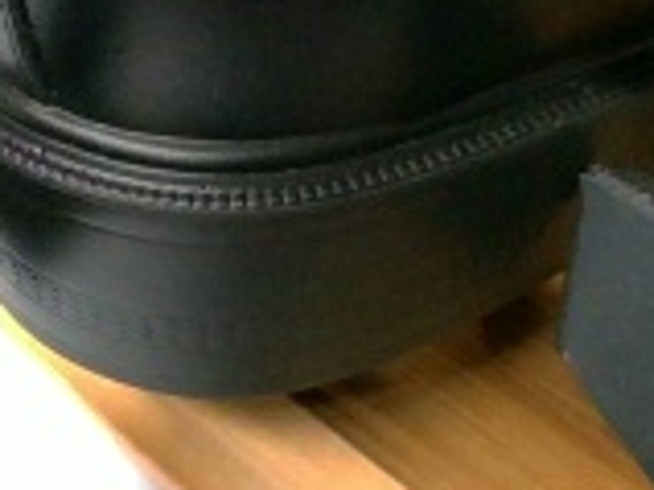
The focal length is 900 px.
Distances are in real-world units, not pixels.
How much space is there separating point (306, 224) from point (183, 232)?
0.011 metres

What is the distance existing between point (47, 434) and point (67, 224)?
0.062m

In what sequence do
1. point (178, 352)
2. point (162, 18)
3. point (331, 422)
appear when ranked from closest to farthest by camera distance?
point (162, 18)
point (178, 352)
point (331, 422)

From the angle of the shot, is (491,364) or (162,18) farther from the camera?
(491,364)

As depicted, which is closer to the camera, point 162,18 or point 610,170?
point 162,18

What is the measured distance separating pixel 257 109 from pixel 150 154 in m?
0.011

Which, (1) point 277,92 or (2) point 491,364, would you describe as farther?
(2) point 491,364

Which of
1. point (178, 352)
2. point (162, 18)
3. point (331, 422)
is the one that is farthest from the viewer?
point (331, 422)

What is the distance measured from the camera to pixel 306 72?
7.3 centimetres

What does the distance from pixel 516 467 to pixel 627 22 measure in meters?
0.070

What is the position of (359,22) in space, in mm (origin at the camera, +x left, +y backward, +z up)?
(-3, -70, 17)

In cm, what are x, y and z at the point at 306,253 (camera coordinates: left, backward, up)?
(0.2, -8.3, -0.1)

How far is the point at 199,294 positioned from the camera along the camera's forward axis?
8.5cm

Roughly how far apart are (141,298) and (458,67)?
3.7 centimetres

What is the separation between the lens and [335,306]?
3.54 inches

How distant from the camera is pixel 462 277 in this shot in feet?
0.314

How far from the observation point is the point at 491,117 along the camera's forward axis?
0.276ft

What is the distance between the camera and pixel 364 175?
0.262 feet

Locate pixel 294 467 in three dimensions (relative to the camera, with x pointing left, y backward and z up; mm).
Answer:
(5, -124, -29)

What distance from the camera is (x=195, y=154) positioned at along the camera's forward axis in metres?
0.078

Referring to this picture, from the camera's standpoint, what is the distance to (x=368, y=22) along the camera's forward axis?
0.230ft

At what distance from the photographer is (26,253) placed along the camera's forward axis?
88mm
